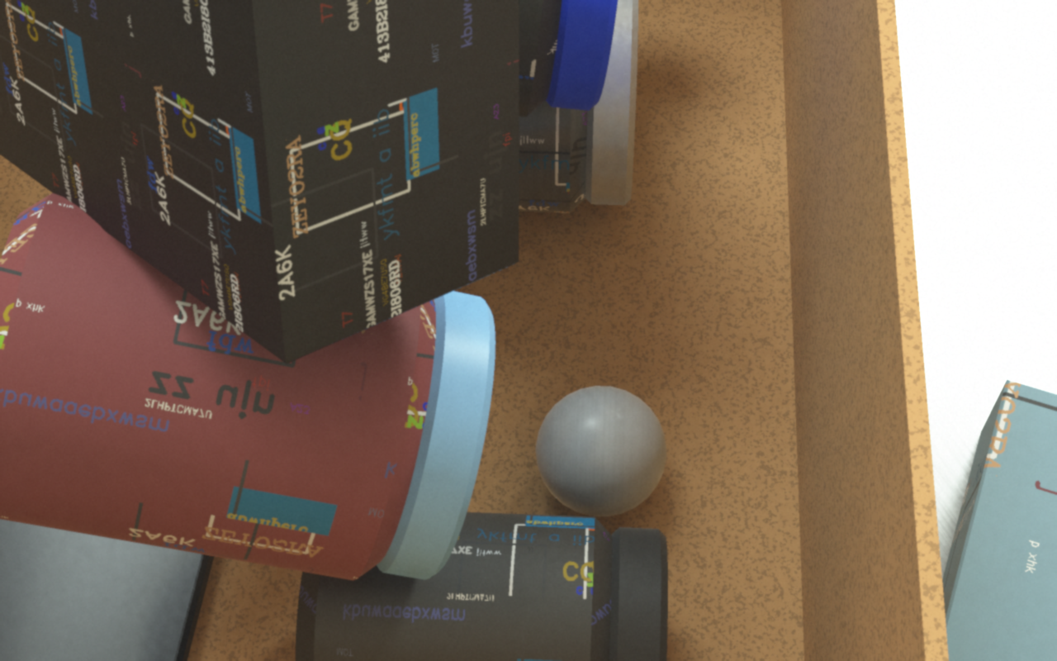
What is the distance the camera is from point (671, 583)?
496 millimetres

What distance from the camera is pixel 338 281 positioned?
33.1 centimetres

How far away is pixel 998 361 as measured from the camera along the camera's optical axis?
536mm

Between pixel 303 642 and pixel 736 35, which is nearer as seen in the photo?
pixel 303 642

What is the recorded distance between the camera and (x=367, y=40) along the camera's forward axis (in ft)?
1.02

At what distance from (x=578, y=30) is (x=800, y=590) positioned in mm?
184

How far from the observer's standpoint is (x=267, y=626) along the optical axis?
492mm

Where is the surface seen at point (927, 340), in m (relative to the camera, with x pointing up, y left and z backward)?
(-0.003, -0.133, -0.541)

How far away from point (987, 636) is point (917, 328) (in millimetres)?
141

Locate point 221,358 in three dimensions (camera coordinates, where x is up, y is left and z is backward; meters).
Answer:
(-0.006, 0.069, -0.368)

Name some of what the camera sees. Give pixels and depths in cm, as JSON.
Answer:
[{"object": "jar", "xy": [228, 417], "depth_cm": 36.8}]

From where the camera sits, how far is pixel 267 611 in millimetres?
494

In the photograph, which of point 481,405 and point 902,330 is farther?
point 481,405

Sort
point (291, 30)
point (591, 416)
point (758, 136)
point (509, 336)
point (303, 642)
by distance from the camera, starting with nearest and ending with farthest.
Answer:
1. point (291, 30)
2. point (303, 642)
3. point (591, 416)
4. point (509, 336)
5. point (758, 136)

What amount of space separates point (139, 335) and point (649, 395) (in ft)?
0.68

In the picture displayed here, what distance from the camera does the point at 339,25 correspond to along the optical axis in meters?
0.30

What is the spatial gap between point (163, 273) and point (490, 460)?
6.72 inches

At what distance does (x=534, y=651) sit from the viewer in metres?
0.42
